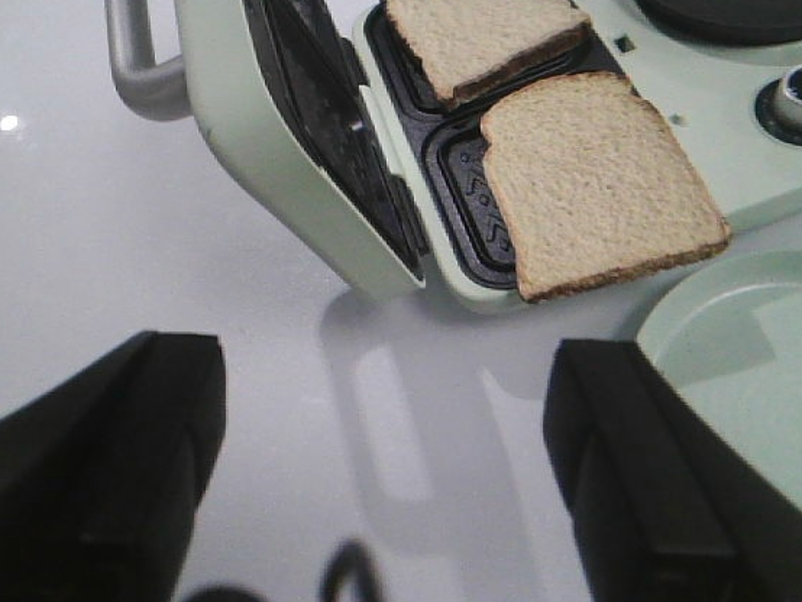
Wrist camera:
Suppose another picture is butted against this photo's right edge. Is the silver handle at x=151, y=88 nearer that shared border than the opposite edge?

no

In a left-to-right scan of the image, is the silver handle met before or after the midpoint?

before

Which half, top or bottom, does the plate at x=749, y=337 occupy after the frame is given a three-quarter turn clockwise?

top

